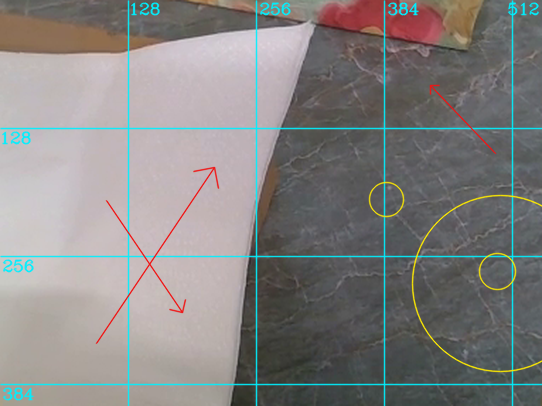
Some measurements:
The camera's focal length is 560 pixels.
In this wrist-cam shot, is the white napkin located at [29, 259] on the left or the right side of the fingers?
left
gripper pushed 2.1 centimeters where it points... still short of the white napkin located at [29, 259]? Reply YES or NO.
YES
